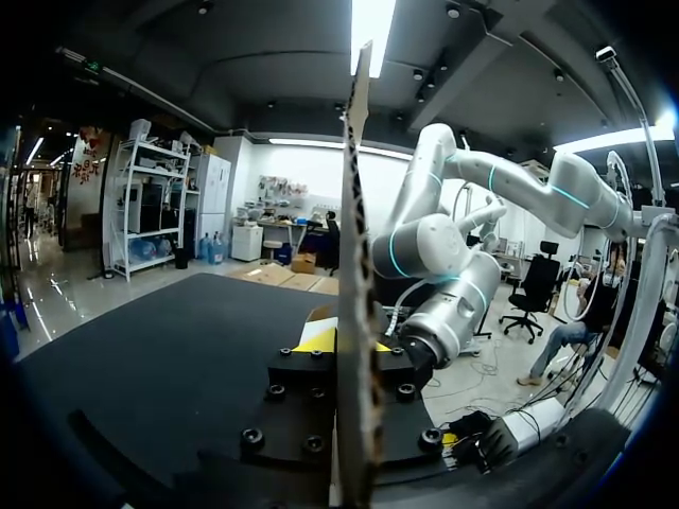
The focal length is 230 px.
Q: How far is the point at x=251, y=237 from me, looking through this camera, in centimetres? Write numbers in words.
A: three hundred sixty-nine centimetres
Q: How far into the scene is the point at x=422, y=72, counting from the camera, in centimetres? Write numbers in words.
A: two hundred thirty-six centimetres
Q: Work out how far the point at x=312, y=72 is from the camera's viewpoint. Answer in centimetres. Write numbers in words.
A: two hundred seventy-nine centimetres
Q: Let me know the depth of the point at x=453, y=249. Answer in centimetres. Write numbers in words.
A: thirty-three centimetres
